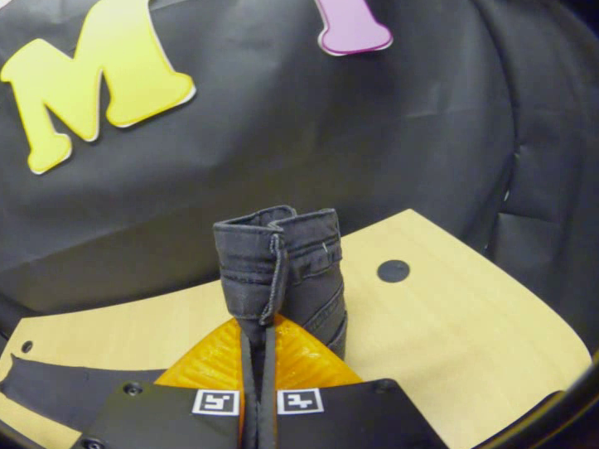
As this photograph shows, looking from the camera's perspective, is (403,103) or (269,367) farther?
(403,103)

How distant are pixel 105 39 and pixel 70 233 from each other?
0.437 m

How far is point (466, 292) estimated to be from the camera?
0.323 meters

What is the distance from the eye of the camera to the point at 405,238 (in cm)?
48.7

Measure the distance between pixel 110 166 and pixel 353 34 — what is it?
505 mm

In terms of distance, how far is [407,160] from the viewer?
52.7cm

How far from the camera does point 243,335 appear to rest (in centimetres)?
11.7

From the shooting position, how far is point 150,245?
451mm

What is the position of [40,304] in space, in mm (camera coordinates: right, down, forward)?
(-712, 285, 444)

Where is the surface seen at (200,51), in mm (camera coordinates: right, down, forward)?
(-142, -307, 310)

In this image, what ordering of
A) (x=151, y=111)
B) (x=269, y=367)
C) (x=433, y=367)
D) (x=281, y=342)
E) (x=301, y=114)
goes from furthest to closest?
1. (x=301, y=114)
2. (x=151, y=111)
3. (x=433, y=367)
4. (x=281, y=342)
5. (x=269, y=367)

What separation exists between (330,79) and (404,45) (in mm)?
214

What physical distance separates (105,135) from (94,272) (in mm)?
346

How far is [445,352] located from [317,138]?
0.418 metres

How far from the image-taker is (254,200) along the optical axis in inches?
18.22

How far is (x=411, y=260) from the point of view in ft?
1.400

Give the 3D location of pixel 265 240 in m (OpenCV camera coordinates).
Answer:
(-0.015, 0.008, 0.119)

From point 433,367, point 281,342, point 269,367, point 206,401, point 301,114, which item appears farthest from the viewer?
point 301,114

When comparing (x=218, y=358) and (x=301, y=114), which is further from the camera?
(x=301, y=114)

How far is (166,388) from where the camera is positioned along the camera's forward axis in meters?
0.063

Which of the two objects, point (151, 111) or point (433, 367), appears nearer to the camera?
point (433, 367)

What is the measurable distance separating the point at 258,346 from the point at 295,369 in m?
0.030

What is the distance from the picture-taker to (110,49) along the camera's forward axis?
256 mm
